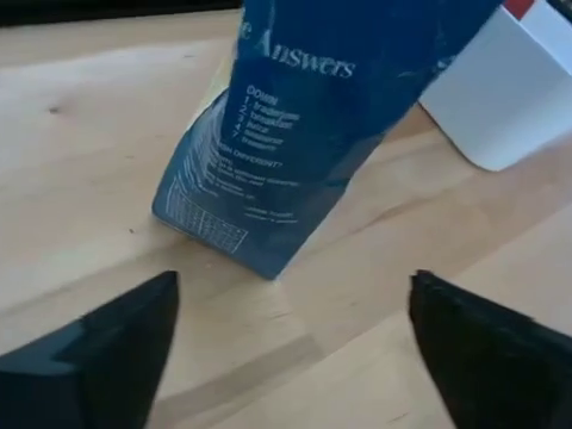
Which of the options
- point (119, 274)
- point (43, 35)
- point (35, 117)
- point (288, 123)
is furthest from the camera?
point (43, 35)

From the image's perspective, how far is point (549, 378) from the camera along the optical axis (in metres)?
0.063

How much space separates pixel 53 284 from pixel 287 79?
13.4cm

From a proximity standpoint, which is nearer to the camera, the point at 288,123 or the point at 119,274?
the point at 288,123

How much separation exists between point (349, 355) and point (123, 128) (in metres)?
0.165

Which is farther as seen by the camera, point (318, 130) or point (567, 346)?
point (318, 130)

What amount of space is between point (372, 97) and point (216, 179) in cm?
5.7

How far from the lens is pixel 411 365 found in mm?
194

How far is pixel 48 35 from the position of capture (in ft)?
0.708

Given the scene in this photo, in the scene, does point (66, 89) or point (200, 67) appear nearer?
point (66, 89)

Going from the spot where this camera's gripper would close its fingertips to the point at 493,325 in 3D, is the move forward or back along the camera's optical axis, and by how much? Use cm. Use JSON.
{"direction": "back", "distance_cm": 3.5}

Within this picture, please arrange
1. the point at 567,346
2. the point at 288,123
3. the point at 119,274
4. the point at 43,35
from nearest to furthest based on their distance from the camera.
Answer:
the point at 567,346
the point at 288,123
the point at 119,274
the point at 43,35

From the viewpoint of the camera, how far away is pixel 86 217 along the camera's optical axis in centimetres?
17.2

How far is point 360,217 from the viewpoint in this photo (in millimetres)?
229

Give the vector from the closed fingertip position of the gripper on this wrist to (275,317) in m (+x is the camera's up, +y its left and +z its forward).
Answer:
(-0.028, 0.006, 0.071)

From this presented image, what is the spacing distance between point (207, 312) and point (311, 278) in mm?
56

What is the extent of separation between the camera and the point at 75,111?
197 millimetres

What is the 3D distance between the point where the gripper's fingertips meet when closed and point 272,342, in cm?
7.6

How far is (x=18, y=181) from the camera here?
16.9 centimetres

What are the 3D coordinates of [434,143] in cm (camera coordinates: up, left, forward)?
(5.1, -10.6, 28.9)

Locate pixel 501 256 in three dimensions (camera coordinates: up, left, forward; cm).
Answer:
(-2.7, -13.5, 25.3)

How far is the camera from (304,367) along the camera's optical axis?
0.571 feet

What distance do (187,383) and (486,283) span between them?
182 millimetres

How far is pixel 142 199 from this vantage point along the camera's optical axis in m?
0.187

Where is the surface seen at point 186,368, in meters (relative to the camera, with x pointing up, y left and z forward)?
(-0.064, 0.042, 0.157)

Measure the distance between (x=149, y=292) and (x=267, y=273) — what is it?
0.318 ft

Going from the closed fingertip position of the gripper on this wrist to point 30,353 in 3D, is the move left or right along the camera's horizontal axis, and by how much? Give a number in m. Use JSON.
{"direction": "left", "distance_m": 0.042}
